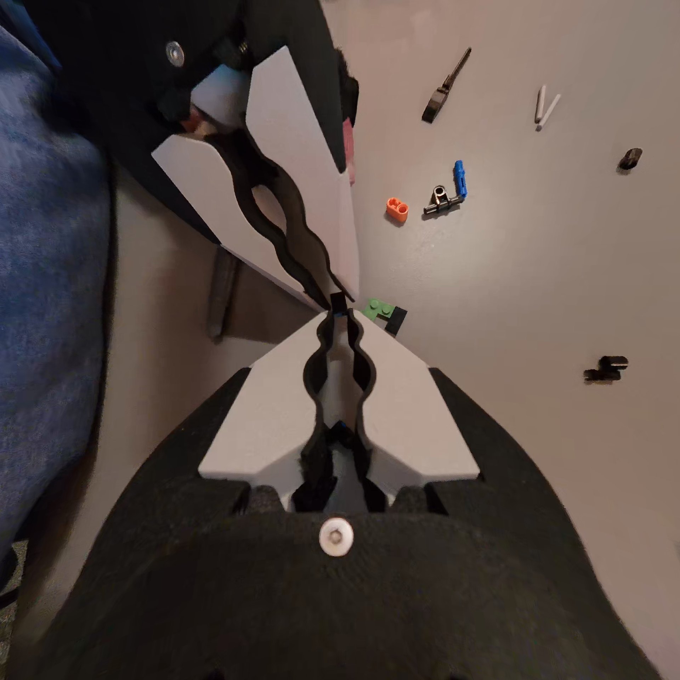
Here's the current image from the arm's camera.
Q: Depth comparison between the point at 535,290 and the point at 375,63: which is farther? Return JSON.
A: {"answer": "point at 375,63"}
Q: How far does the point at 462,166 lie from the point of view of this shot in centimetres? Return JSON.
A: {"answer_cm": 18.5}
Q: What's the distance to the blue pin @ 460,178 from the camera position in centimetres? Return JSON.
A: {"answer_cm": 17.8}
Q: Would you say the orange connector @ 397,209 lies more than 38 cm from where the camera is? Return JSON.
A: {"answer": false}
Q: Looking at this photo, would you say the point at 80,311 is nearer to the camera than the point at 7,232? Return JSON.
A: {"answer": false}
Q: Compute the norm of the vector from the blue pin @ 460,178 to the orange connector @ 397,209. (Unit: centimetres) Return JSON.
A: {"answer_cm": 4.4}
